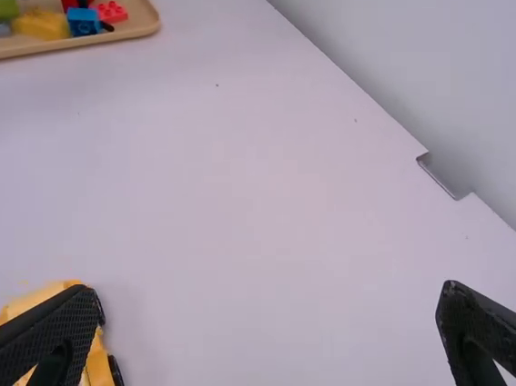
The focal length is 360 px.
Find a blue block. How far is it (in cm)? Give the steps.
Position in the image: (84, 22)
Opposite edges: (68, 23), (98, 18)
Size in pixels = sqrt((98 - 68)^2 + (23 - 18)^2) = 30 px
Physical size: about 3.5 cm
Distance = focal length * physical size / size in pixels = 360 * 3.5 / 30 = 42.0 cm
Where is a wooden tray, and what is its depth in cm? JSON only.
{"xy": [143, 23], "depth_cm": 48.1}
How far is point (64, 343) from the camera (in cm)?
8.1
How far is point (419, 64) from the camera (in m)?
0.428
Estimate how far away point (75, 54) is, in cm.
42.4
